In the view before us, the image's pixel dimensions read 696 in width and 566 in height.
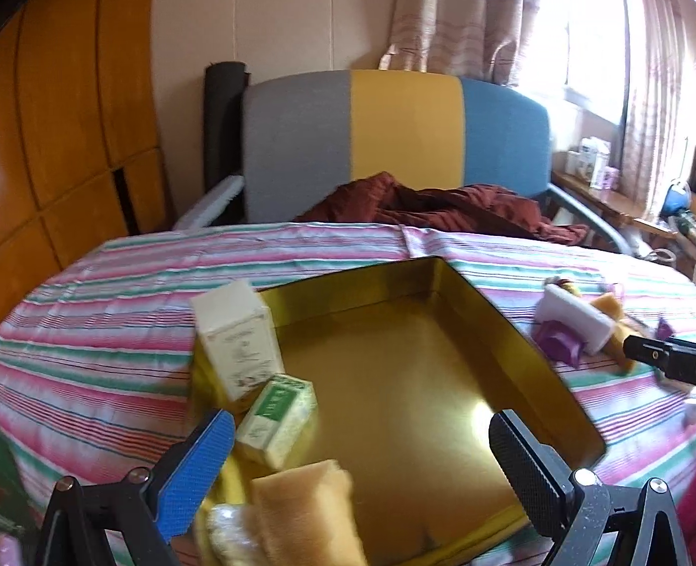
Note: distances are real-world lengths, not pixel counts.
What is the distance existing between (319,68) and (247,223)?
70.4 centimetres

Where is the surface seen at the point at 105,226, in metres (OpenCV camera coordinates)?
(-0.866, -0.235, 0.828)

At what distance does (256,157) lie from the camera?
0.969m

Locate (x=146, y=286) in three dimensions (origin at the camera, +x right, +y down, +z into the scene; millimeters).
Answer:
(-331, -4, 424)

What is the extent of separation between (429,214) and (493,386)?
425 millimetres

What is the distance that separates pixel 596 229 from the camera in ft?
2.347

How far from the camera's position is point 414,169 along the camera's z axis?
964 mm

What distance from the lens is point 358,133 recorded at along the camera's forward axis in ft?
3.046

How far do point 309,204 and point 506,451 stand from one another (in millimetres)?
1021

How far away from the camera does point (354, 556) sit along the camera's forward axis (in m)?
0.116

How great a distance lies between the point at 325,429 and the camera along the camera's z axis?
0.228 m

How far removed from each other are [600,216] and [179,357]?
134.8cm

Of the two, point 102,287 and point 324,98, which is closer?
point 102,287

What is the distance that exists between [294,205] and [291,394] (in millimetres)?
897

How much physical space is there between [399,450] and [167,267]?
0.469 metres

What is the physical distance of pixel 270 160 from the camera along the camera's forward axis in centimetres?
97.2

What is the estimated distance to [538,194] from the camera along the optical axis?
96.8 centimetres

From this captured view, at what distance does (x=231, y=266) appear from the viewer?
450mm

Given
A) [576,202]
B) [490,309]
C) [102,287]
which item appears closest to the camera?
[490,309]

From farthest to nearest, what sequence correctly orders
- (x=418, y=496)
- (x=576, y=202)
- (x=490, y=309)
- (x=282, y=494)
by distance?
(x=576, y=202), (x=490, y=309), (x=418, y=496), (x=282, y=494)

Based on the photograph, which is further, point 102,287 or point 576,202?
point 576,202

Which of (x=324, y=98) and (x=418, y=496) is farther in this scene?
(x=324, y=98)

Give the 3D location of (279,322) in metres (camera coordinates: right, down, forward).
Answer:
(-0.075, 0.042, 0.328)
